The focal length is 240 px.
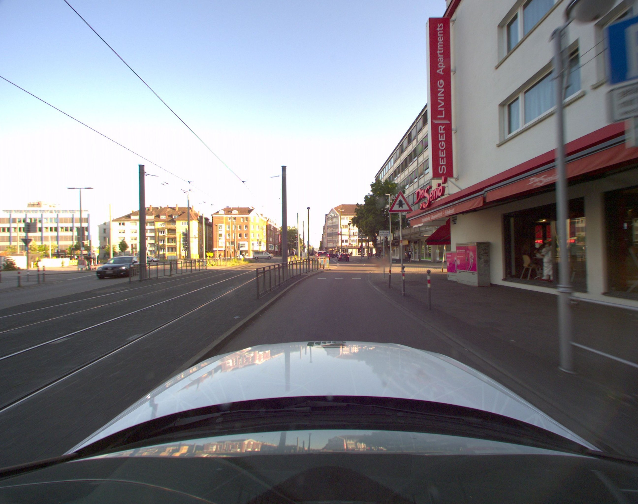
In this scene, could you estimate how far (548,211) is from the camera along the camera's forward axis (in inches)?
373

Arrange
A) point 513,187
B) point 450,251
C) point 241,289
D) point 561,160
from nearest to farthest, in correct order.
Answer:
point 561,160
point 513,187
point 241,289
point 450,251

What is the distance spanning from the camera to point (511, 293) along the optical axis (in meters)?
7.72

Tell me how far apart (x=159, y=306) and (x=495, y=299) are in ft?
31.9

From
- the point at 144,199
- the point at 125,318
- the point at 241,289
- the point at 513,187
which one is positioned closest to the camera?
the point at 513,187

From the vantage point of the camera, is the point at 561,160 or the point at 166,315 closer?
the point at 561,160

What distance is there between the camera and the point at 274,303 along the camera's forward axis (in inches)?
284

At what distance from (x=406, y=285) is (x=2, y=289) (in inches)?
764

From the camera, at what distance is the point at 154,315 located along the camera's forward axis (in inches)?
227

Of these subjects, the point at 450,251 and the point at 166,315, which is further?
the point at 450,251

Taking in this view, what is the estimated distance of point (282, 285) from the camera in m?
10.5

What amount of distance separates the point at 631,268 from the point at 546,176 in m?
4.37

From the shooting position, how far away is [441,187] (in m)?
9.32

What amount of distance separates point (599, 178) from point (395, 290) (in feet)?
19.7

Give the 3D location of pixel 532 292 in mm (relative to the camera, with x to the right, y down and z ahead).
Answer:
(6568, 1306, 7496)

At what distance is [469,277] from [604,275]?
4.27 m

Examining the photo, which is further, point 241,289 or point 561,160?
point 241,289

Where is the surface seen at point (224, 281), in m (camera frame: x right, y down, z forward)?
(-5.23, 1.62, 12.63)

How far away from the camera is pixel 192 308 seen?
644cm

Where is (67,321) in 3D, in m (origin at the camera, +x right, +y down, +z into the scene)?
(-5.65, 1.54, 5.27)

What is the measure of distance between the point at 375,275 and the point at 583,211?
9.98 meters

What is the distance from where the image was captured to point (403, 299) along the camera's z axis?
24.2 ft

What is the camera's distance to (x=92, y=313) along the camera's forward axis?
5.92 meters
